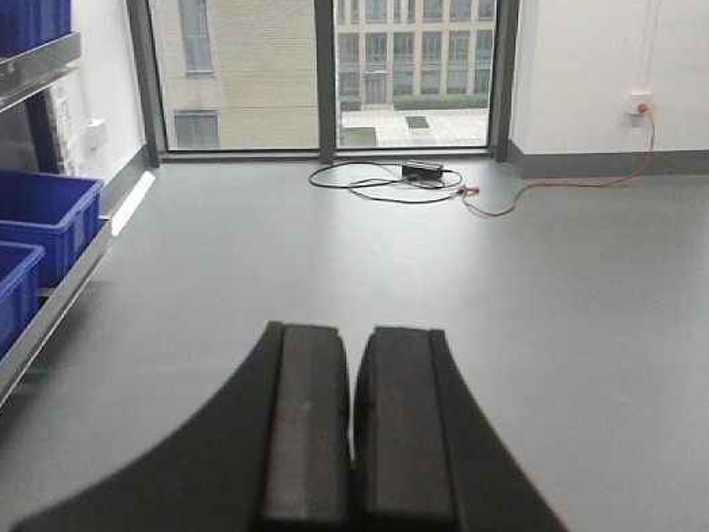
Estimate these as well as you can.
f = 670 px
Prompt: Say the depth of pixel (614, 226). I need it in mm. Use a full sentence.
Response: The distance between the lens and pixel (614, 226) is 2427 mm.

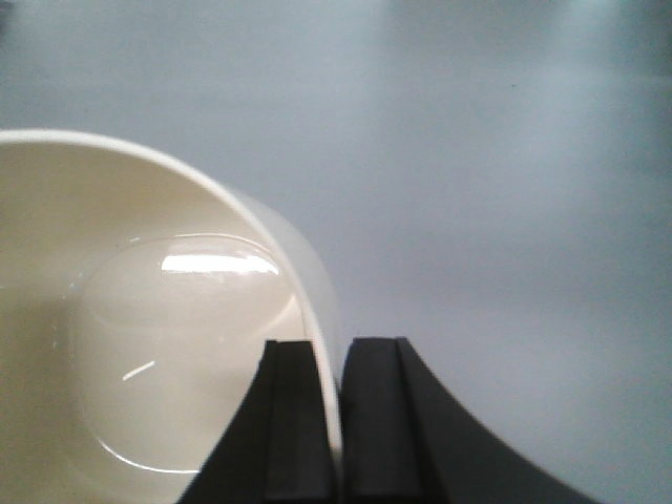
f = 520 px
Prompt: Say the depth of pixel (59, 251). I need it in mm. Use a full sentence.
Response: The distance between the lens and pixel (59, 251) is 151 mm.

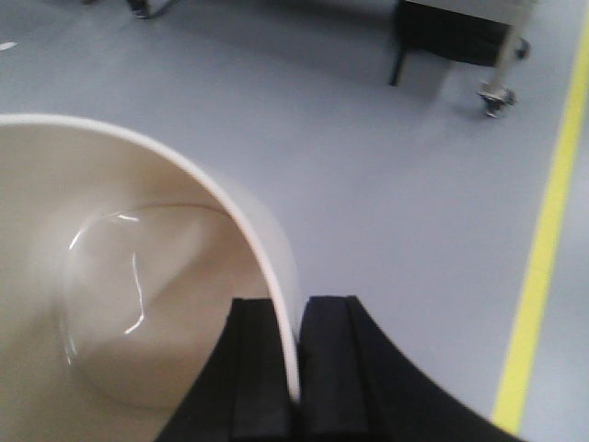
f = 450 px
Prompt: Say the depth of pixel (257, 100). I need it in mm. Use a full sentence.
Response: The distance between the lens and pixel (257, 100) is 1704 mm.

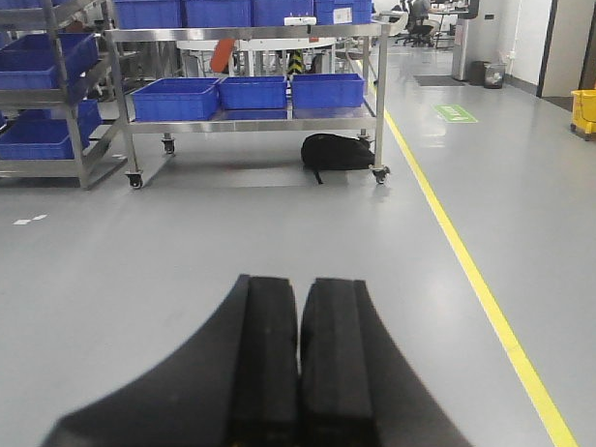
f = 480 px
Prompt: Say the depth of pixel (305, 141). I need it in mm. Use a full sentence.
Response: The distance between the lens and pixel (305, 141) is 3049 mm.

